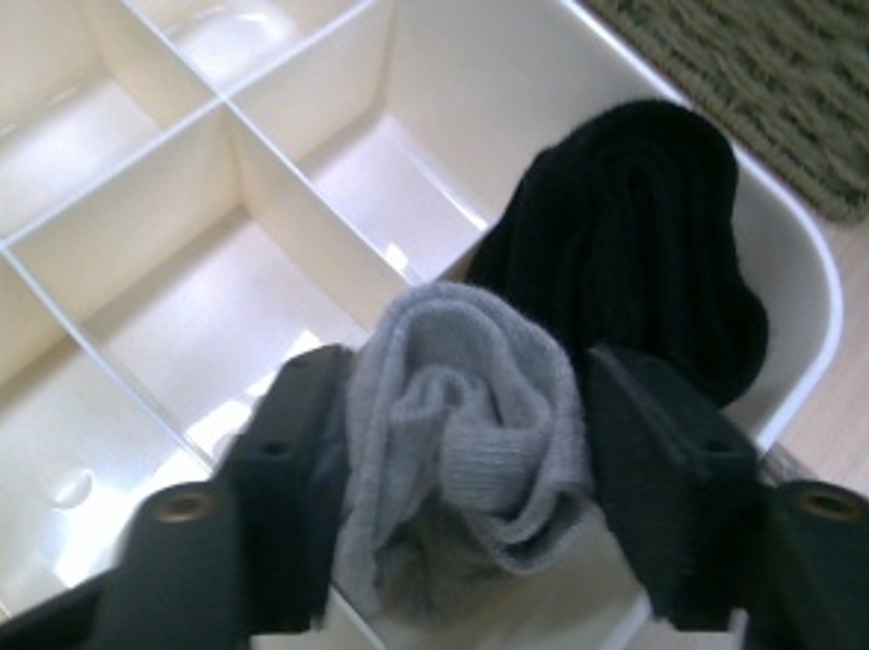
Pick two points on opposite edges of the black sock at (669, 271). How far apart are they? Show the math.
Actual size ≈ 5.7 cm
Endpoints: (535, 158), (764, 350)
Size in the image = √((764 - 535)² + (350 - 158)²) = 299 px
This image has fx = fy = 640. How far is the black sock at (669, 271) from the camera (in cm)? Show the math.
Depth = focal length · actual size / size in the image = 640 · 5.7 / 299 = 12.2 cm
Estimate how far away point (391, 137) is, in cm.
20.2
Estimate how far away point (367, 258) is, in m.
0.147
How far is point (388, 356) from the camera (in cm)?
10.1
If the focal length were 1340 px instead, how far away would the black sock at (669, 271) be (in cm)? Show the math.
Depth = focal length · actual size / size in the image = 1340 · 5.7 / 299 = 25.5 cm
